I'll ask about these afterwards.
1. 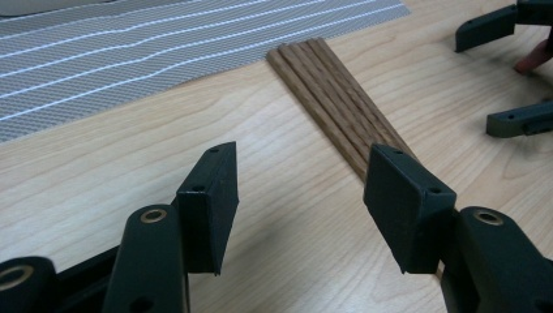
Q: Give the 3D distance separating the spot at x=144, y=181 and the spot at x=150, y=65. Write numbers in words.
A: Seven centimetres.
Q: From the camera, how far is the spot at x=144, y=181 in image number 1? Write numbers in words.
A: Thirteen centimetres.
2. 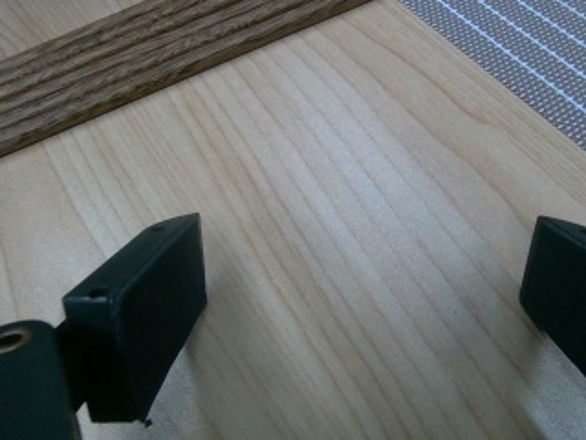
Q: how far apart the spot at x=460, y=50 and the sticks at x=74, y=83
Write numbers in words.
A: Thirteen centimetres.
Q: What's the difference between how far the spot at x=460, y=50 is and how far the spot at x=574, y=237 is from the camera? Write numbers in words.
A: Six centimetres.
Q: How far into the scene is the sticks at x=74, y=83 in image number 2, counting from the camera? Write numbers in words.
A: Fourteen centimetres.
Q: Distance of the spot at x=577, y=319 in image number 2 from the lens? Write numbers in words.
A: Seven centimetres.
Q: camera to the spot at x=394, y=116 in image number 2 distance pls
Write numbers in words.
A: Twelve centimetres.
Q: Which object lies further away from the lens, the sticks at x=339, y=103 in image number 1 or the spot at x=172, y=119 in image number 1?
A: The sticks at x=339, y=103 in image number 1.
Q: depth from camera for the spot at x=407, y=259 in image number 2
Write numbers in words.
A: Ten centimetres.
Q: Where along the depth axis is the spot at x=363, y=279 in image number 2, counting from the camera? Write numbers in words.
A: Ten centimetres.
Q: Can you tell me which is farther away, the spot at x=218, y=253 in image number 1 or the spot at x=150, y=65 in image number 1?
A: The spot at x=150, y=65 in image number 1.
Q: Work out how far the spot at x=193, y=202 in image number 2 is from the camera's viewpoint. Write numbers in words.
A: Twelve centimetres.
